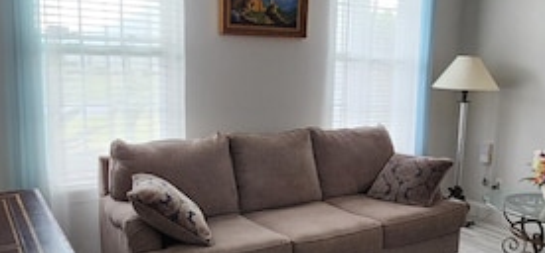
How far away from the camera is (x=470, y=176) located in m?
4.57

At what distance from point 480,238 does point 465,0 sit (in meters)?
2.02

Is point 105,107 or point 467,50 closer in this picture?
point 105,107

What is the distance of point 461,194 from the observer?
13.4 ft

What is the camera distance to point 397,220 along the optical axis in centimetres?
305

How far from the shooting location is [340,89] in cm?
402

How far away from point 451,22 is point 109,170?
3105 millimetres

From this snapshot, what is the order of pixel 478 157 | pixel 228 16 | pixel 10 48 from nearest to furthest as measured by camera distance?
pixel 10 48, pixel 228 16, pixel 478 157

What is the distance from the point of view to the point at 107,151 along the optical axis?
10.4 ft

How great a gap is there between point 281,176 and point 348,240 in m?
0.68

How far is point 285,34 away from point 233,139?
0.88 m

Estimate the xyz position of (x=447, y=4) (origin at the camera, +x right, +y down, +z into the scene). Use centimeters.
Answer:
(149, -103, 446)

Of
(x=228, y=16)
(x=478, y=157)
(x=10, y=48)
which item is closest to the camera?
(x=10, y=48)

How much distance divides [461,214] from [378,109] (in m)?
1.20

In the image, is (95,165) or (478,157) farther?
(478,157)

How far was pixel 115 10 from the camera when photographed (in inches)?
122

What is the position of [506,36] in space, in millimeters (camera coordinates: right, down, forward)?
(1895, -720, 4206)

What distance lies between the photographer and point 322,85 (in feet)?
12.9

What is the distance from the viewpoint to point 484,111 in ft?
14.5

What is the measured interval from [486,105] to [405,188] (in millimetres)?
1526

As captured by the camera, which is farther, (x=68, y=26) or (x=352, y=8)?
(x=352, y=8)

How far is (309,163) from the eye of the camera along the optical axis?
3484 millimetres

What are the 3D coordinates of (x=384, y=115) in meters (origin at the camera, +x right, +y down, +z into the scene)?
(0.91, -0.08, 4.25)
